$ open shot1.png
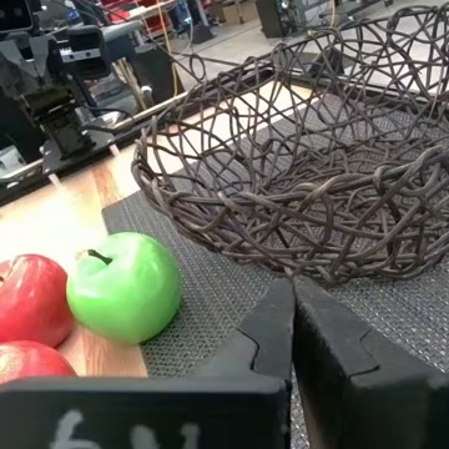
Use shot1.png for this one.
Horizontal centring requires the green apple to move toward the right.
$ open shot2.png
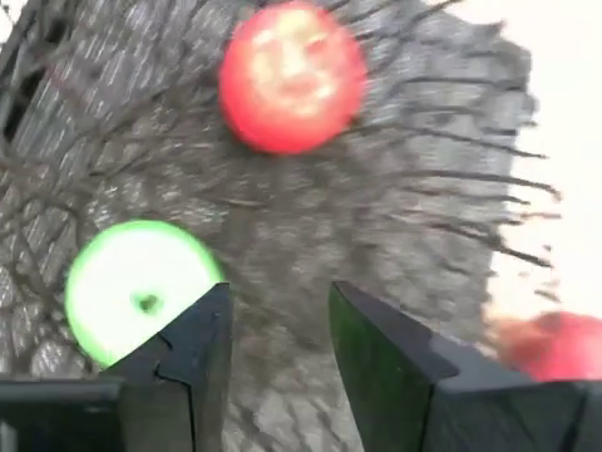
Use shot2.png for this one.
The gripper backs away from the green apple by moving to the right.
